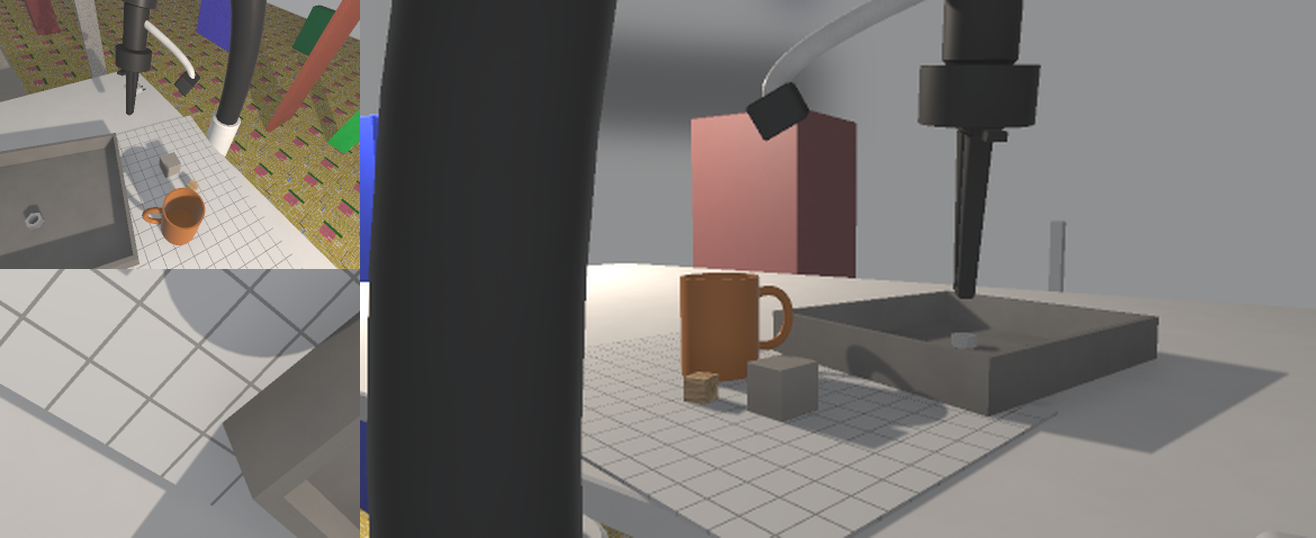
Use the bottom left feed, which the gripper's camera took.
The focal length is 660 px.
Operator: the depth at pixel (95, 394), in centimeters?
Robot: 24.1 cm
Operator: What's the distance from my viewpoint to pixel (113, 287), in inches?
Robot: 8.7 in
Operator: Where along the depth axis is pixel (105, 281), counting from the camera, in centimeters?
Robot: 21.9 cm
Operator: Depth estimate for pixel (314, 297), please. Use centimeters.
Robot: 23.5 cm
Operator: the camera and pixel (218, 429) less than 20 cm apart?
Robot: Nope
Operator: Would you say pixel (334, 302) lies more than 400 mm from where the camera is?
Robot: Nope
